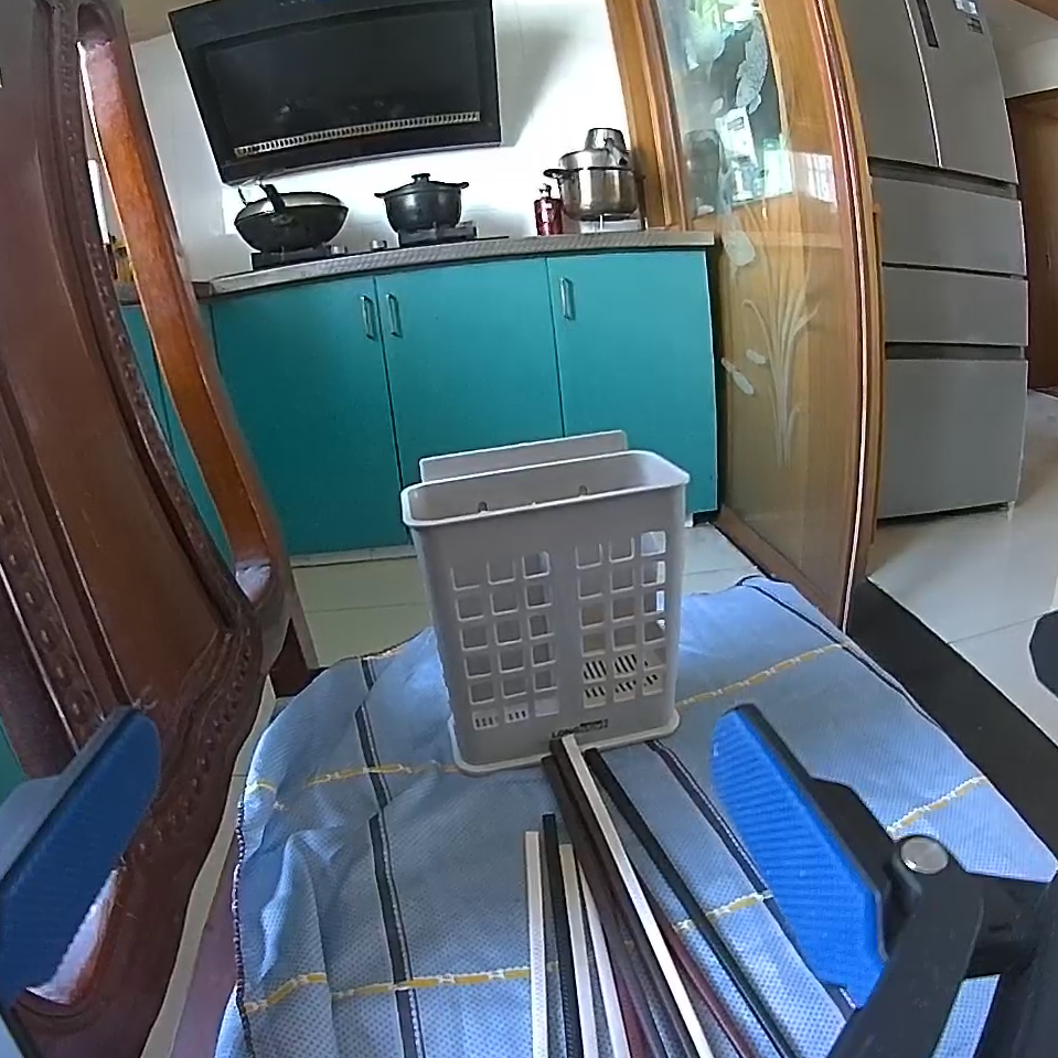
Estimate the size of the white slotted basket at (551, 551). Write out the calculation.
Real size ≈ 17.7 cm
Edge pixels: (536, 444), (590, 745)
Apparent size = √((590 − 536)² + (745 − 444)²) = 306 px
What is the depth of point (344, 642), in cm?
141.7
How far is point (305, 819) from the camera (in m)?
0.343
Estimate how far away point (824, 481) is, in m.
1.163
